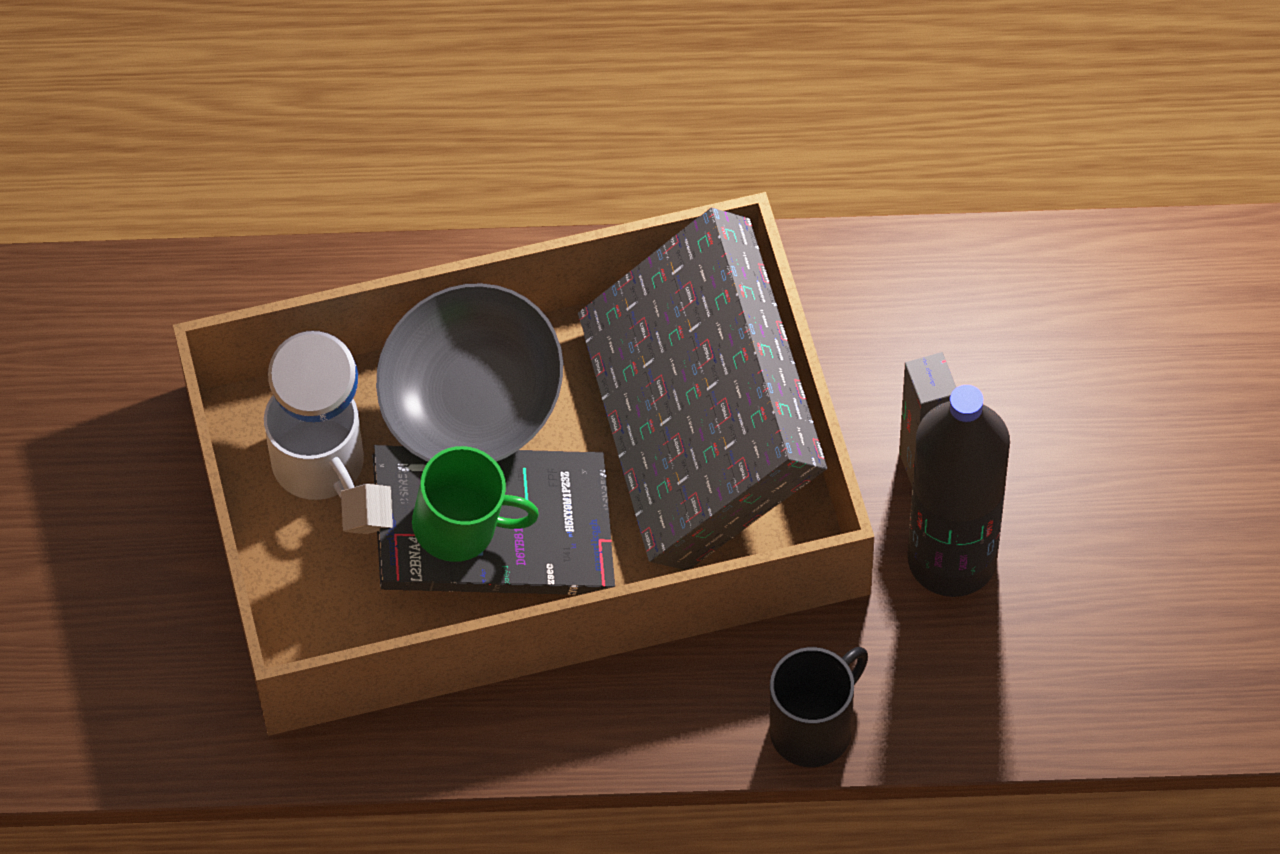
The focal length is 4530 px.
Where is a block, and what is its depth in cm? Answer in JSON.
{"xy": [366, 508], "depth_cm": 433.5}
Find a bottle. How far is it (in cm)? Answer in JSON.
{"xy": [958, 495], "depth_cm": 422.5}
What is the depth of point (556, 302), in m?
4.557
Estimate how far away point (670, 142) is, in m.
5.546
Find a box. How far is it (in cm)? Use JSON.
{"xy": [701, 390], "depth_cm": 437.6}
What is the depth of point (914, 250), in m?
4.599
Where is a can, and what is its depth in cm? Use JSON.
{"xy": [313, 376], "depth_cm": 439.6}
